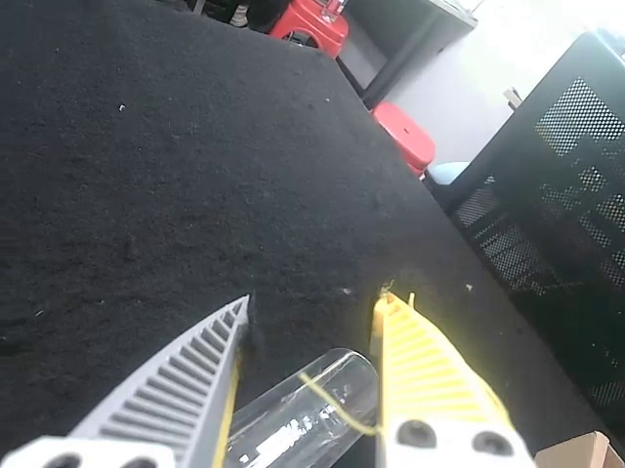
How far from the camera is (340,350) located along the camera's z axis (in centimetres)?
21.7

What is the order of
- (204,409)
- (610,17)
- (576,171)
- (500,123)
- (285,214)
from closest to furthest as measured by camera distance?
(204,409), (285,214), (576,171), (610,17), (500,123)

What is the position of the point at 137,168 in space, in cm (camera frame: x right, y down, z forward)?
(-9.3, -3.4, 25.2)

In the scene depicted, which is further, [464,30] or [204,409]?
[464,30]

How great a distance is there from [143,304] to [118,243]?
0.034 m

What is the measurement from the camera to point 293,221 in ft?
0.992

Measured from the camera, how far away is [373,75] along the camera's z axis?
155.4 centimetres

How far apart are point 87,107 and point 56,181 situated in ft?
0.201

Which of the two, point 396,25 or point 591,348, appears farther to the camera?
point 396,25

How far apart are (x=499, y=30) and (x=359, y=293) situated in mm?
1337

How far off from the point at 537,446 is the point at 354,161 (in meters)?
0.260

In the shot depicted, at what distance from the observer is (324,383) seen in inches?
7.64

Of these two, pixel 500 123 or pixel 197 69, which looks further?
pixel 500 123

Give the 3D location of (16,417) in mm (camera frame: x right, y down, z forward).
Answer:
(-100, 66, 155)

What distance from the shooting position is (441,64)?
1.460 meters

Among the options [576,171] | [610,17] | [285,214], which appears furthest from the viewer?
[610,17]

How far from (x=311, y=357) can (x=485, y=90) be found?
4.491 ft

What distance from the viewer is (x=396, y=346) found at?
11.0 centimetres

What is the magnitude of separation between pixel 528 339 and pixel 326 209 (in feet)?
0.721

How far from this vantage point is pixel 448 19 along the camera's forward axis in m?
1.421

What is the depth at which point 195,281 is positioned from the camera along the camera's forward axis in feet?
0.754

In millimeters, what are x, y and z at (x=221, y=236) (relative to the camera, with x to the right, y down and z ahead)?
(-47, 5, 258)

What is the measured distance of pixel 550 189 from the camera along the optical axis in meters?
0.517
